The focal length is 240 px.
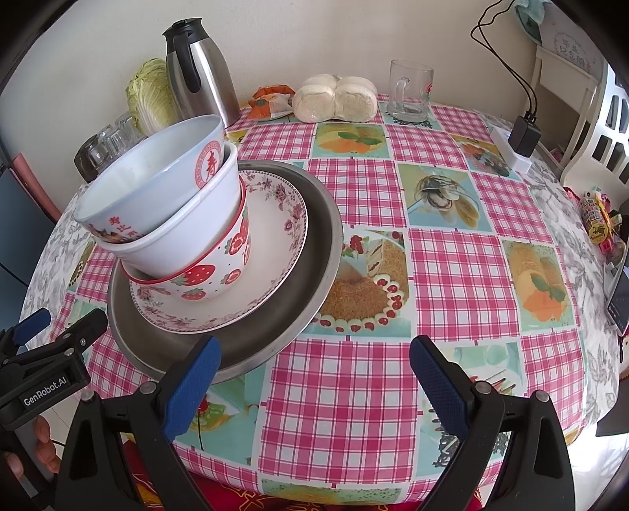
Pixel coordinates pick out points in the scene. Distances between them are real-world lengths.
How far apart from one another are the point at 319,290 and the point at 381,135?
0.316 meters

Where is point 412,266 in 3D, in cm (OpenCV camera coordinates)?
(9.7, -0.4, 22.4)

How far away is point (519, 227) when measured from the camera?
9.21 inches

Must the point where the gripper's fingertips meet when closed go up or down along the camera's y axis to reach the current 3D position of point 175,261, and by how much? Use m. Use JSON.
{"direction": "up", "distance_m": 0.042}

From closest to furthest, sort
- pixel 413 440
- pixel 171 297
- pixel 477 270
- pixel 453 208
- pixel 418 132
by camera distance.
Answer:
1. pixel 413 440
2. pixel 171 297
3. pixel 477 270
4. pixel 453 208
5. pixel 418 132

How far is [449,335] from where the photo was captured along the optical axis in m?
0.187

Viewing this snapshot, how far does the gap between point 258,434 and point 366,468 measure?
0.092 meters

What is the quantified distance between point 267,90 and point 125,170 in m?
0.418

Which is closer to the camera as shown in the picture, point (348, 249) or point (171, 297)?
point (171, 297)

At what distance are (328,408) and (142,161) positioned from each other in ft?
0.818

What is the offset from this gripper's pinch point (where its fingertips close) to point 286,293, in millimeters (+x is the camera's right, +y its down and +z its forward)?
(-21, -20, 47)

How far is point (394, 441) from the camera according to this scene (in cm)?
14.7

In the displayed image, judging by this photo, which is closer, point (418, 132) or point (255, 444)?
point (255, 444)

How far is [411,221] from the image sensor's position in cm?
25.1

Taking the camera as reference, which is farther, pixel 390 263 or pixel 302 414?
pixel 390 263

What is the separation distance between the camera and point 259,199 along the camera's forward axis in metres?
0.239

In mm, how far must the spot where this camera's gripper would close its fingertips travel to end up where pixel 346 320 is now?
81

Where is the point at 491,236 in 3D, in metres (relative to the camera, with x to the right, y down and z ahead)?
(0.214, -0.041, 0.230)

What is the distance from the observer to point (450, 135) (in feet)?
1.117

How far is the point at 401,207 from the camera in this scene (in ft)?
0.863

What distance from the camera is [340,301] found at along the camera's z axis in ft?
0.703

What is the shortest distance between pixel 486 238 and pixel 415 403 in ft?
0.660

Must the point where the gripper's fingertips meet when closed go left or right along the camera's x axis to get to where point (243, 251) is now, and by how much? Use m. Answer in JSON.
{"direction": "left", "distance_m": 0.052}

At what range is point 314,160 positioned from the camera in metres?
0.319

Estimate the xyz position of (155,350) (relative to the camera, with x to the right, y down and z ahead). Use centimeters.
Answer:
(-12.7, 6.4, 15.6)

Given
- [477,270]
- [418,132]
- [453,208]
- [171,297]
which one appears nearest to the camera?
[171,297]

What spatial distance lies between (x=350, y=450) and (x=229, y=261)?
0.169m
